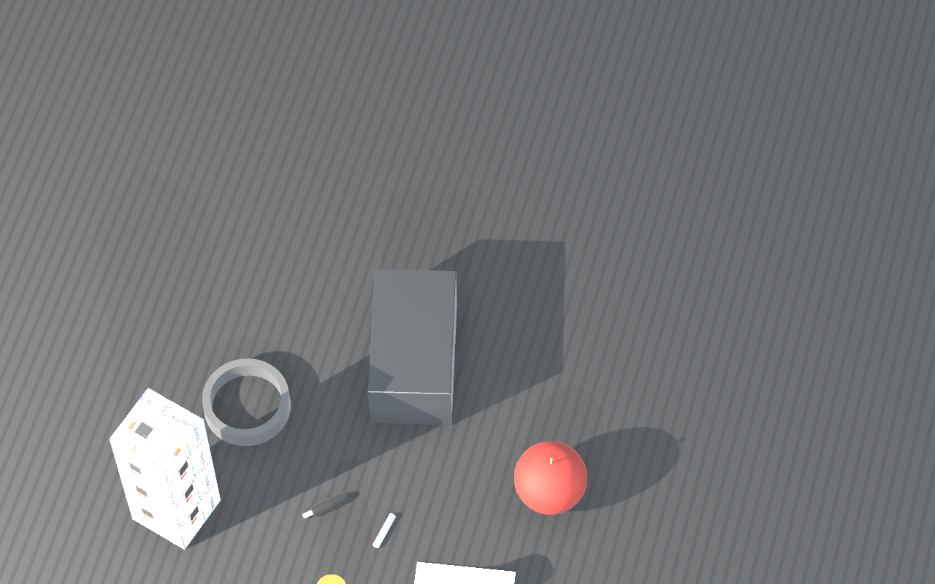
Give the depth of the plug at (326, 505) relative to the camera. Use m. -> 2.87
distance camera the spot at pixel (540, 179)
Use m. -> 3.07
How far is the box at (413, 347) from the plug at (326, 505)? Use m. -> 0.19
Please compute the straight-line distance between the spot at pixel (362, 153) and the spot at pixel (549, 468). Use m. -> 0.48
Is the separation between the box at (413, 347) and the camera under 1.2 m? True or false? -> False
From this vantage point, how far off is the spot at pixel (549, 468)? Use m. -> 2.82
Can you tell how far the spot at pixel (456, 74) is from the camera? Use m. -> 3.14
